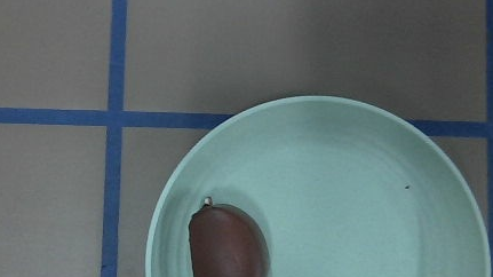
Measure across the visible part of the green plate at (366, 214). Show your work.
True span ~ 19.7 cm
Opposite edges: (146, 252), (487, 252)
Apparent span = 487 - 146 = 341 px
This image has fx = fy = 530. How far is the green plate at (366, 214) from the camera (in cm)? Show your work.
Distance = focal length * true span / apparent span = 530 * 19.7 / 341 = 30.6 cm
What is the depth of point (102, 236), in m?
0.330
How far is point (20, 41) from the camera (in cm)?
33.7
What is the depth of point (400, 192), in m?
0.329
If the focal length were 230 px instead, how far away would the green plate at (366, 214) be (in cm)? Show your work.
Distance = focal length * true span / apparent span = 230 * 19.7 / 341 = 13.3 cm
